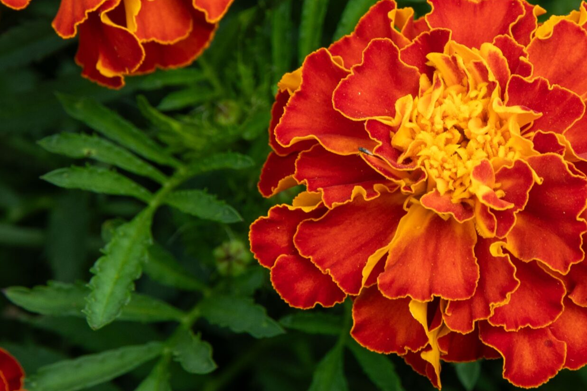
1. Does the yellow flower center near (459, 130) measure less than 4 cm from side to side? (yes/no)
Yes.
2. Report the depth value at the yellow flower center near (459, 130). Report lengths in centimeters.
Roughly 20.9 cm.
